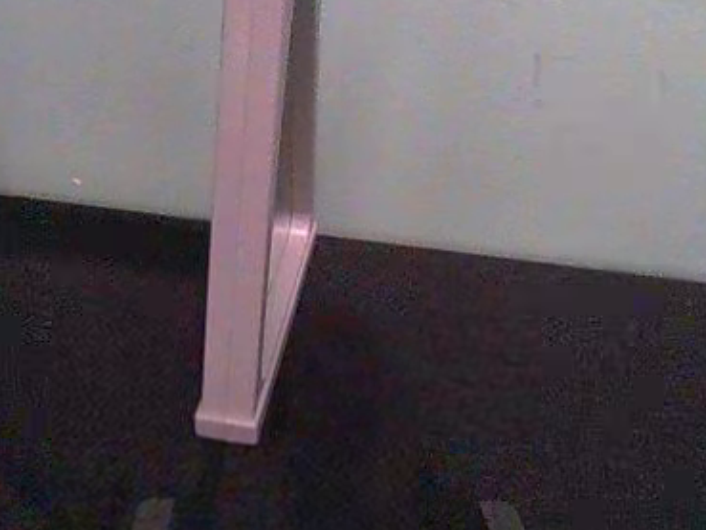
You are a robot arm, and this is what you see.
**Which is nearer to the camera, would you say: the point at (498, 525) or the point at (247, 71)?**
the point at (498, 525)

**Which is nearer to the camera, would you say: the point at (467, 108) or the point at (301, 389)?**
the point at (301, 389)

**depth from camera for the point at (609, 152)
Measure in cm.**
approx. 41.7 cm

